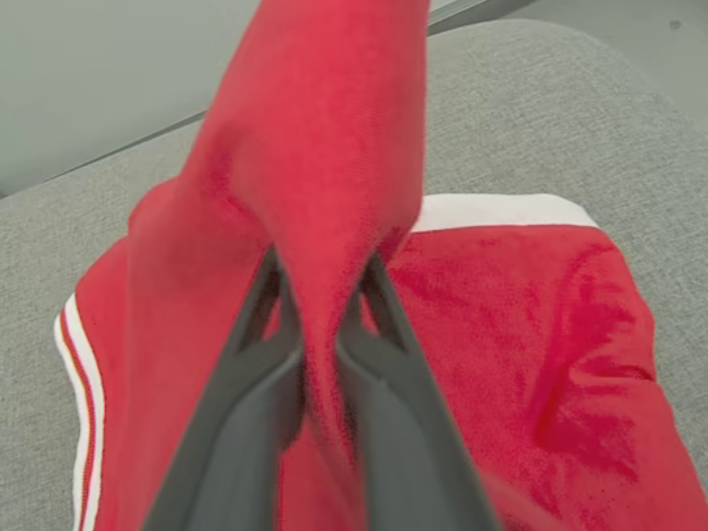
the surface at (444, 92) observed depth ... 31.6 cm.
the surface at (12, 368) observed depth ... 27.6 cm.
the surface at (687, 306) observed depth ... 25.7 cm.
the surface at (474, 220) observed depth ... 26.1 cm.
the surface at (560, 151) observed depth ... 29.3 cm.
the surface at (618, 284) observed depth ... 24.7 cm.
